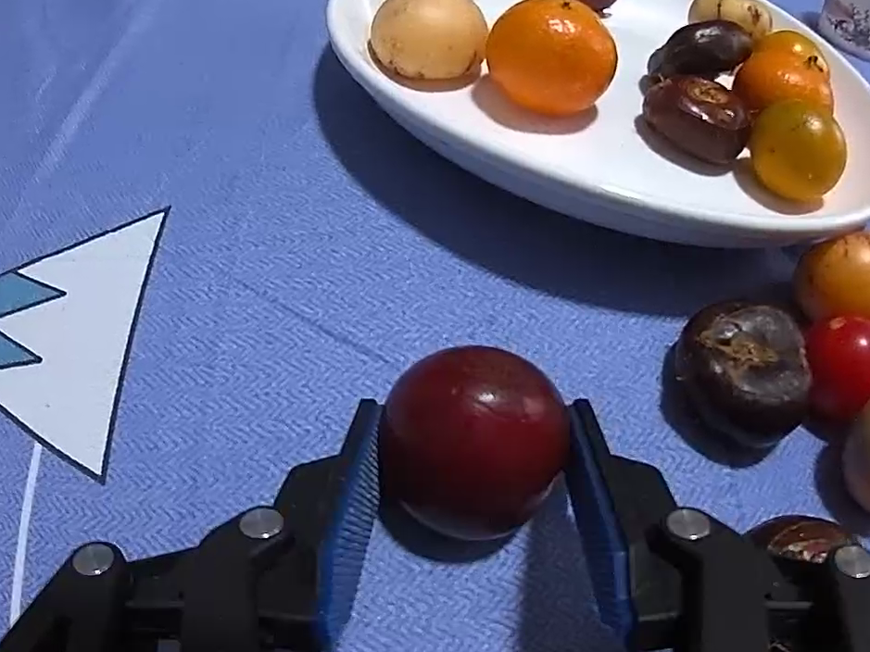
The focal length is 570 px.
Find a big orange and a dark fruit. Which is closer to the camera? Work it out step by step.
Big orange: pixel (550, 53), depth ~ 18.2 cm
Dark fruit: pixel (472, 437), depth ~ 9.7 cm
Compare the depths: 9.7 < 18.2
Answer: dark fruit
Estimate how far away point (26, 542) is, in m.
0.098
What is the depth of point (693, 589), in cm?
6.5
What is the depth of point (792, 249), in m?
0.187
